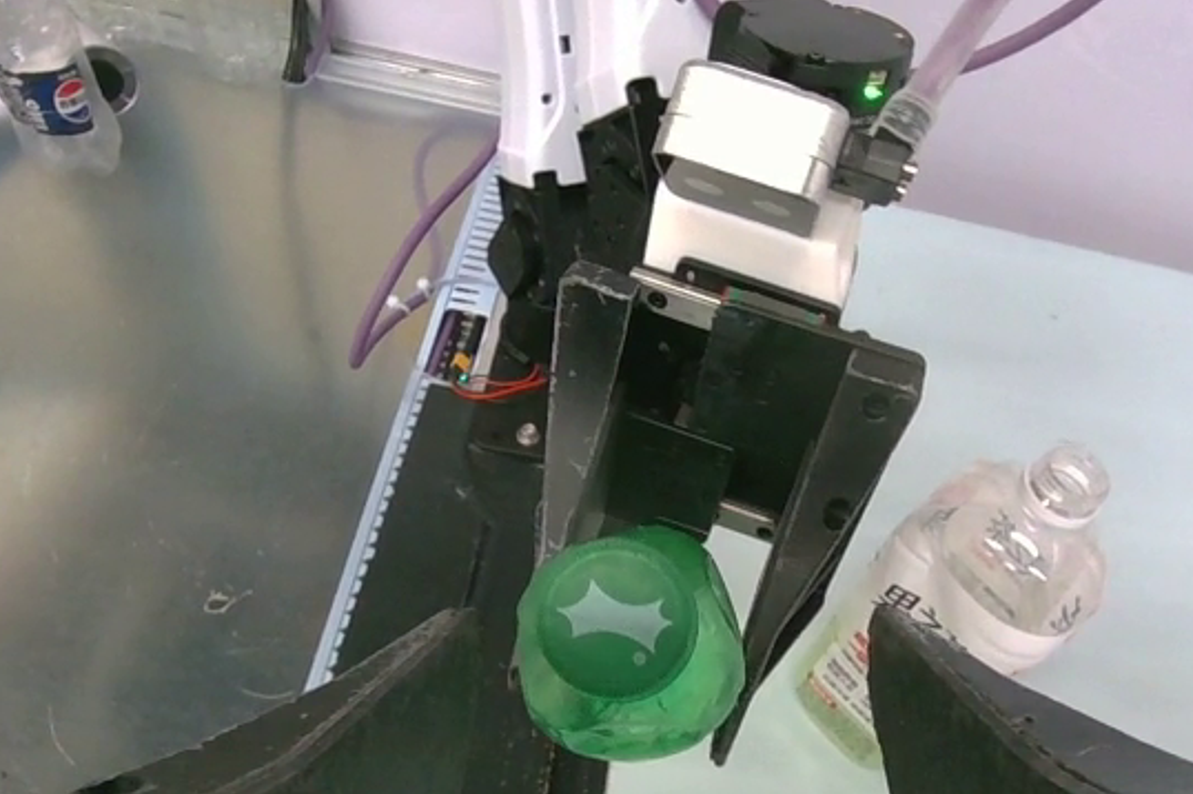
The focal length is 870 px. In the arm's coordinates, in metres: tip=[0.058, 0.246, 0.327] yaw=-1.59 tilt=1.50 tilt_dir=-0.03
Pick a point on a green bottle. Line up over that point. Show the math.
Green bottle: at (630, 639)
Where the gripper would land: (658, 656)
Error right in the image ≈ -0.006 m
Error up in the image ≈ 0.003 m
Image right, in the arm's axes = (cos(yaw), sin(yaw)) = (cos(-1.59), sin(-1.59)) = (-0.019, -1.000)
Image up, in the arm's axes = (-sin(yaw), cos(yaw)) = (1.000, -0.019)
Move = error right × image right + error up × image up = -0.006 × (-0.019, -1.000) + 0.003 × (1.000, -0.019) = (0.003, 0.006) m
Goal = tip + move = (0.058, 0.246) + (0.003, 0.006) = (0.061, 0.252) m
Distance to move = √(0.003² + 0.006²) = 0.007 m
Lined up before moving (within 0.02 m)? 0.007 < 0.02, so yes
